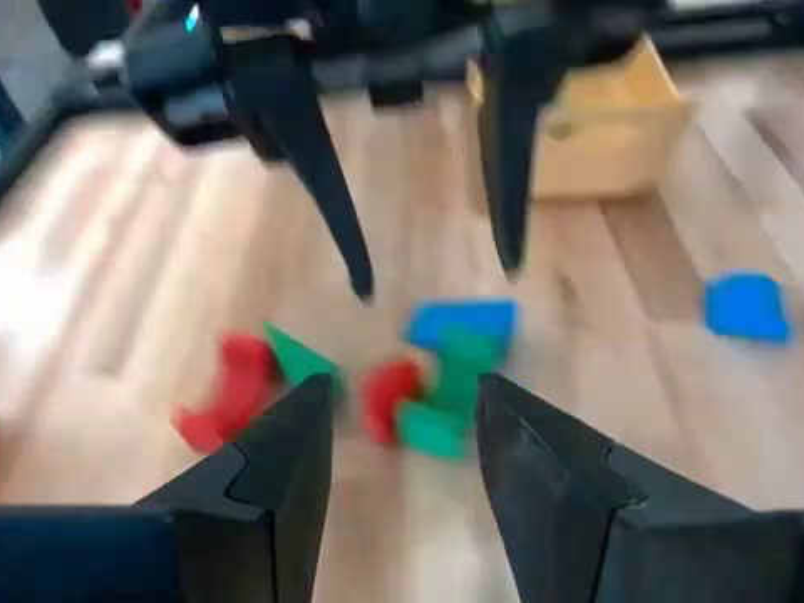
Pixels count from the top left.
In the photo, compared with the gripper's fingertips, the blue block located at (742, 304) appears higher.
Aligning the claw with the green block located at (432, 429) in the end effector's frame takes 2 centimeters to the right and 9 centimeters down.
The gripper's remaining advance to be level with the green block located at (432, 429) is 12 centimeters.
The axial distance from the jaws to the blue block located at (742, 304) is 17 centimeters.
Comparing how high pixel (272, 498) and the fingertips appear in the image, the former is lower.
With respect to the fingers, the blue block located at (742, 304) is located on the right.
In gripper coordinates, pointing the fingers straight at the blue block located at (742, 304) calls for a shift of 19 centimeters to the right and 4 centimeters down.
